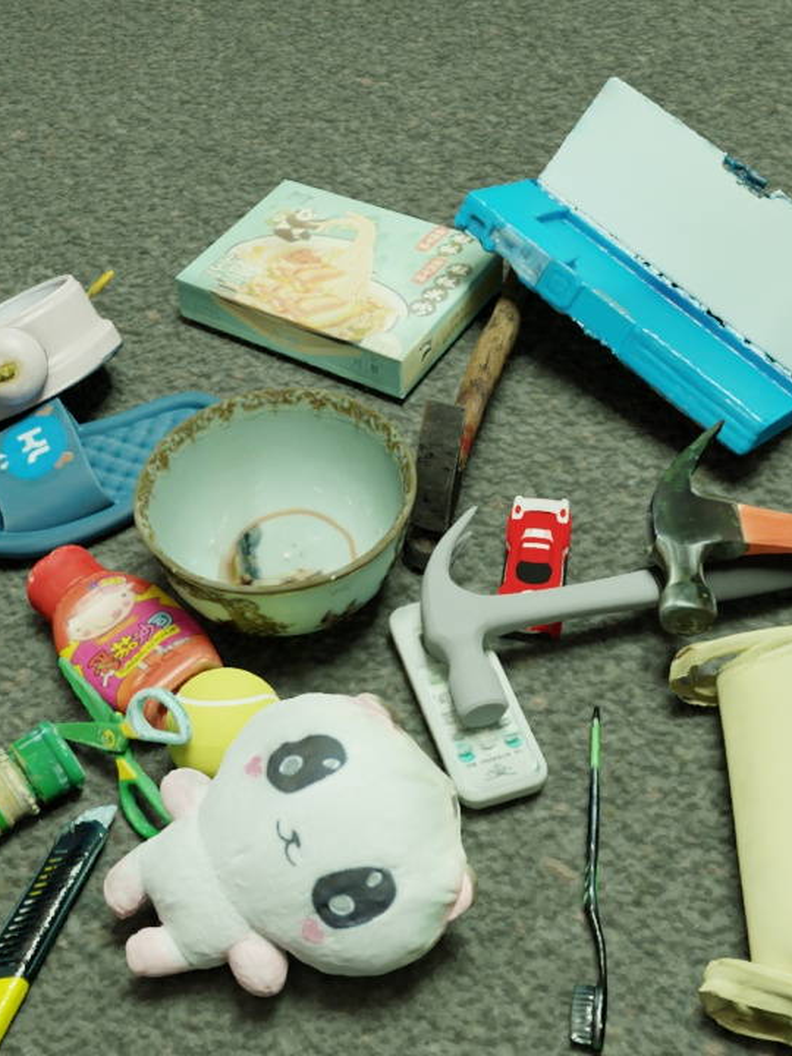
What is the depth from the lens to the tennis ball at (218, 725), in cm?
72.3
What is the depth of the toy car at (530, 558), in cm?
79.6
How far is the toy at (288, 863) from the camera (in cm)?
65.5
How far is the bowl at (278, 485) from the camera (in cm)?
78.8
